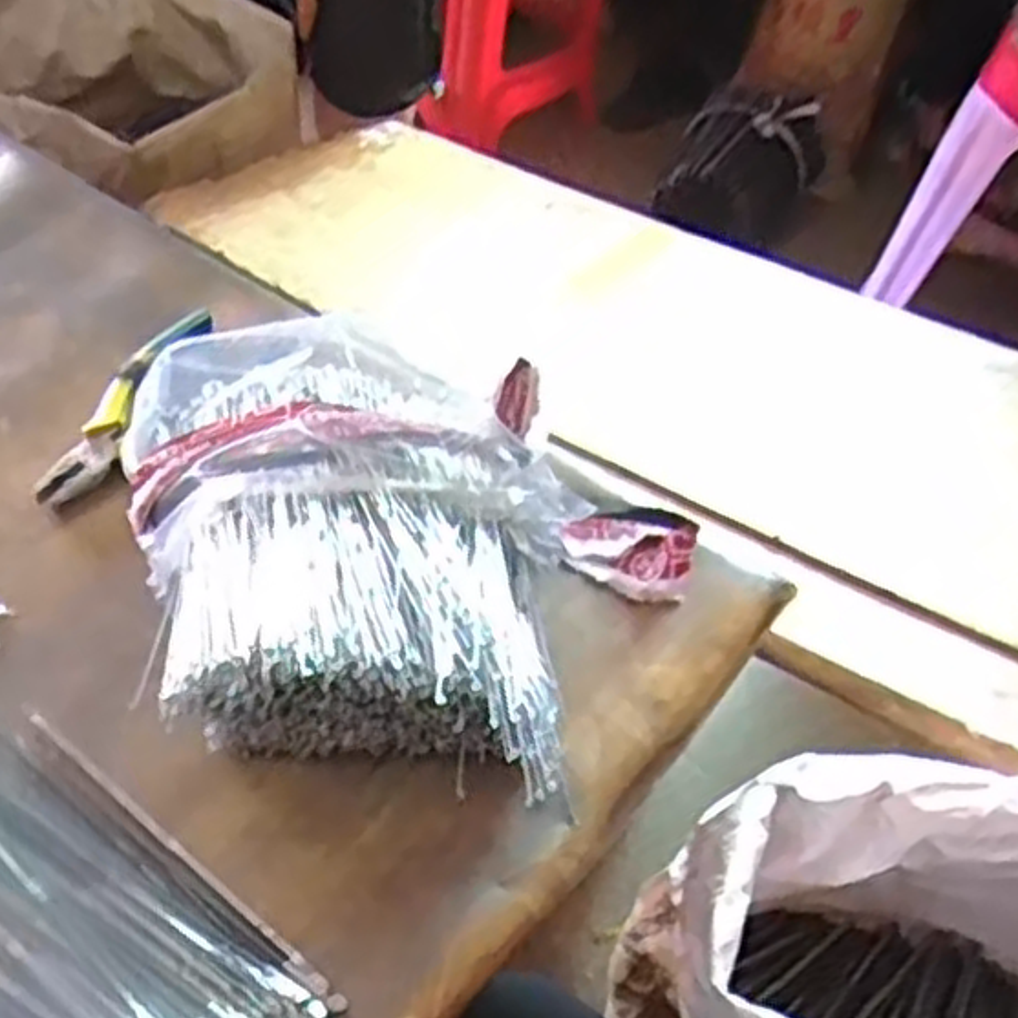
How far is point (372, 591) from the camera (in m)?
0.488
